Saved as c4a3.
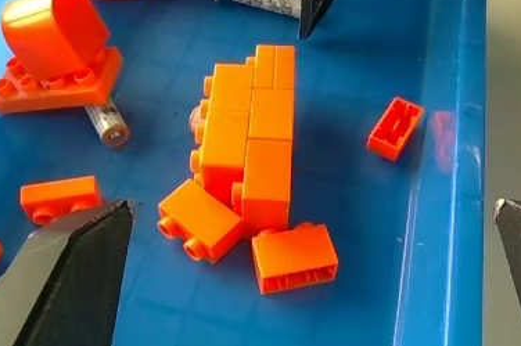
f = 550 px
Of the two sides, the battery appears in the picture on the left.
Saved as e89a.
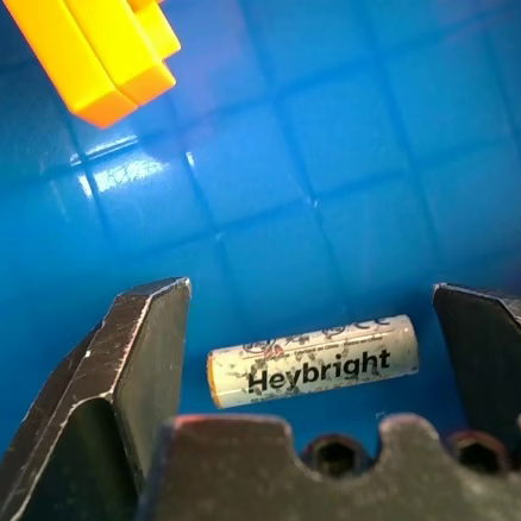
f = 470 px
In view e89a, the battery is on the right.
